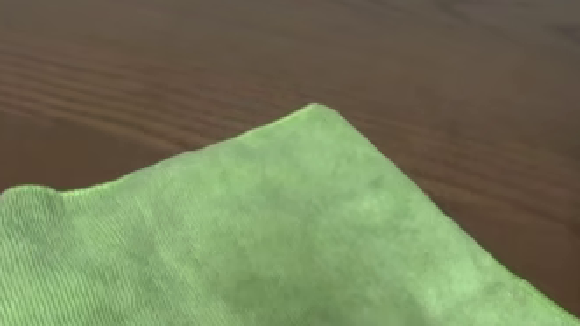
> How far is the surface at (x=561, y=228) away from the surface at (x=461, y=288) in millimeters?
approx. 87 mm
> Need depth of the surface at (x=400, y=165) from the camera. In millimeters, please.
approx. 339 mm
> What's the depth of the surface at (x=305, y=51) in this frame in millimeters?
approx. 413 mm
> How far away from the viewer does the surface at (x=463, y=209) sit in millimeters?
approx. 318 mm
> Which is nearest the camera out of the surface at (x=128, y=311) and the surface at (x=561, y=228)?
the surface at (x=128, y=311)
